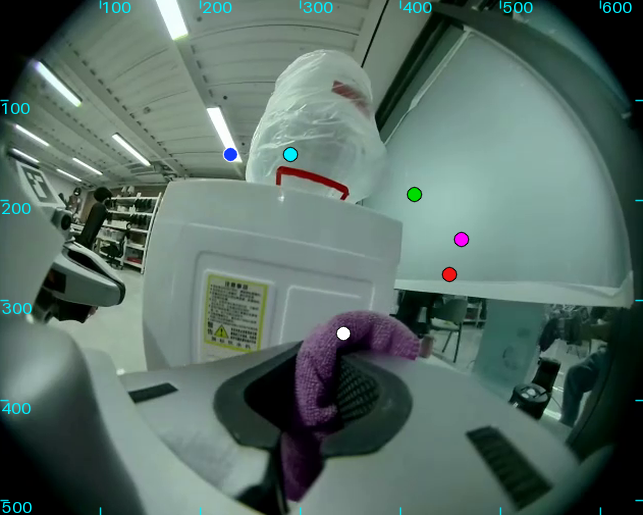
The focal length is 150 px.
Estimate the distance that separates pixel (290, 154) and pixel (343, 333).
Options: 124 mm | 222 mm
222 mm
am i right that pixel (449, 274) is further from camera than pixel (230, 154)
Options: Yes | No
No
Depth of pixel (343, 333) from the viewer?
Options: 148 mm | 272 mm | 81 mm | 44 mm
81 mm
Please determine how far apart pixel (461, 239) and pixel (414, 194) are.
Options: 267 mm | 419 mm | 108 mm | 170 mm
419 mm
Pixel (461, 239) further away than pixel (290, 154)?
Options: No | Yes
Yes
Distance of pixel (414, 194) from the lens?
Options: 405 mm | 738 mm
738 mm
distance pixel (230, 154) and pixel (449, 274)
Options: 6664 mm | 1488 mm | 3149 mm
3149 mm
